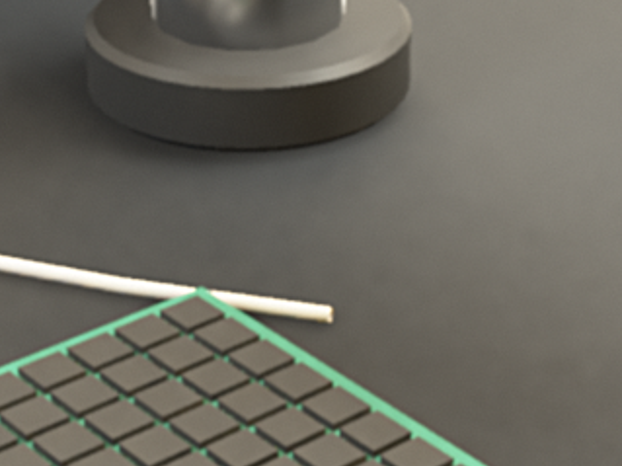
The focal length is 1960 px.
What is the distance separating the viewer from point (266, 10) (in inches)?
32.45

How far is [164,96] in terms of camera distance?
81.8 centimetres

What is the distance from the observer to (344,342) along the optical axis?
0.691 m

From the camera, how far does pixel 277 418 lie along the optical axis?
619 mm

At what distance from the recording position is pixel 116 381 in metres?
0.638

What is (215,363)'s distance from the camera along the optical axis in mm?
647

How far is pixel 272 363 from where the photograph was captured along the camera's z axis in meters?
0.647

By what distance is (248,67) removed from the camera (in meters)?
0.817
